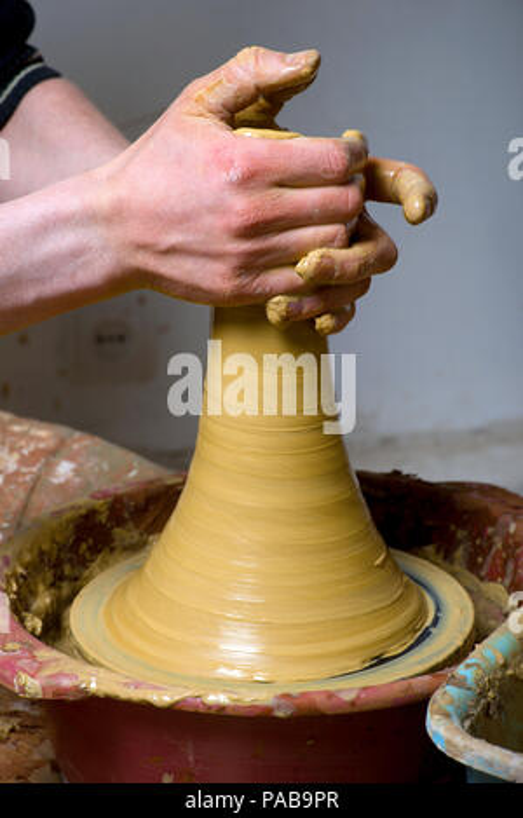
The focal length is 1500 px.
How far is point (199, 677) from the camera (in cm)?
74.1
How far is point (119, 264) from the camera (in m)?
0.770
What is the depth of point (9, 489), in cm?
104.8
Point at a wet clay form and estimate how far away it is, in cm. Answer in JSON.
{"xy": [269, 546], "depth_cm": 76.8}
